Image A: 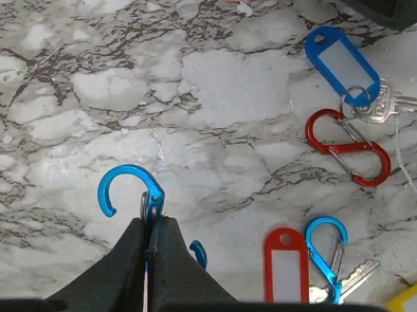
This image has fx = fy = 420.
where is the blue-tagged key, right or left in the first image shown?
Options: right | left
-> right
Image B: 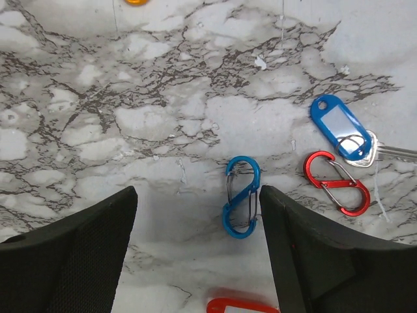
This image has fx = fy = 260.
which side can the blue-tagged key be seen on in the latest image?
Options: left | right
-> right
